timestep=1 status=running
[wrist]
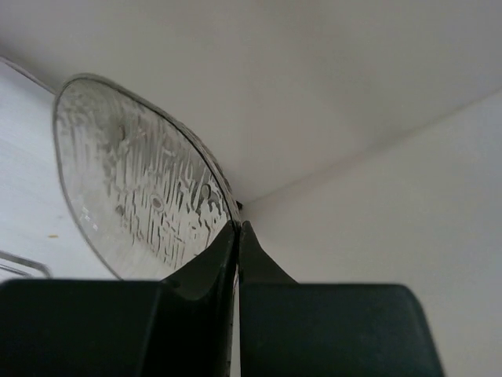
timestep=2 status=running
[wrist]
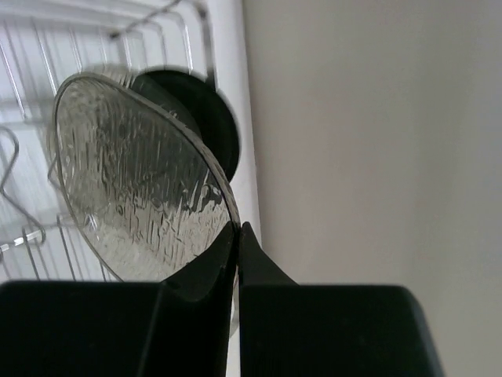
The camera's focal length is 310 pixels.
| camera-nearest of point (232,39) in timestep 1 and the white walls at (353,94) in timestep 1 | Point (232,39) in timestep 1 |
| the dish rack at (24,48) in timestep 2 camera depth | 27 centimetres |
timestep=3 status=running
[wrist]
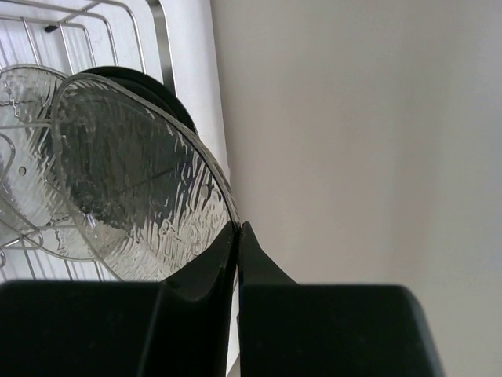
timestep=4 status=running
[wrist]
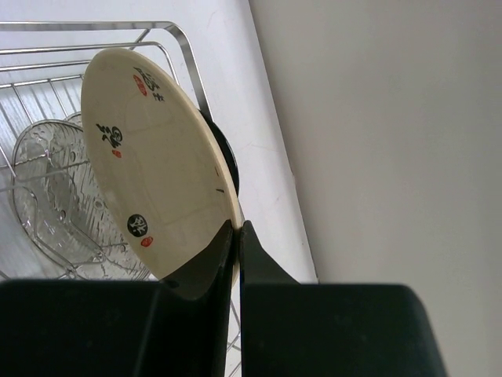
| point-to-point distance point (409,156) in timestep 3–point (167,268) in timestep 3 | 45 centimetres |
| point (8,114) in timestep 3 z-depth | 25 centimetres |
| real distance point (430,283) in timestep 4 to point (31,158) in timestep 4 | 64 centimetres |
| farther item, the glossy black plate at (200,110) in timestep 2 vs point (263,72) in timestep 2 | Point (263,72) in timestep 2 |
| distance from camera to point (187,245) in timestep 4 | 19 centimetres |
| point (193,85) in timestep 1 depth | 46 centimetres |
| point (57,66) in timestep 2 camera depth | 29 centimetres |
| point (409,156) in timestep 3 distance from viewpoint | 50 centimetres |
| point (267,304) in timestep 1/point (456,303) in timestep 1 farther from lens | Point (456,303) in timestep 1 |
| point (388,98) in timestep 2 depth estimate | 52 centimetres |
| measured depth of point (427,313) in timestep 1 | 40 centimetres |
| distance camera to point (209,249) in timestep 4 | 10 centimetres |
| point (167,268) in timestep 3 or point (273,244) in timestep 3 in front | Point (167,268) in timestep 3 |
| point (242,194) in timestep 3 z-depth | 67 centimetres |
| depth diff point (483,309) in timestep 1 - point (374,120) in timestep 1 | -15 centimetres |
